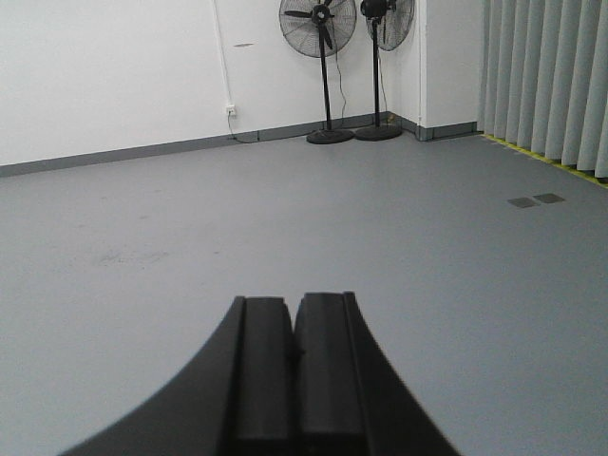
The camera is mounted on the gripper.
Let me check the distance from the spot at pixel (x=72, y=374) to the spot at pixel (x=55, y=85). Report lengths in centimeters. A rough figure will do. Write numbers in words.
Two hundred seventy-seven centimetres
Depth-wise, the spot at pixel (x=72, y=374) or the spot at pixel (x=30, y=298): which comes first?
The spot at pixel (x=72, y=374)
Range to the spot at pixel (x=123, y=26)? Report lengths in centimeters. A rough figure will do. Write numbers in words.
Three hundred forty-eight centimetres
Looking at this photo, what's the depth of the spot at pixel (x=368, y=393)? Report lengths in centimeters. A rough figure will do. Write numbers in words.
Ten centimetres
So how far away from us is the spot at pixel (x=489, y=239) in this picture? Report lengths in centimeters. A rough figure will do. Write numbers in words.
One hundred ninety-eight centimetres
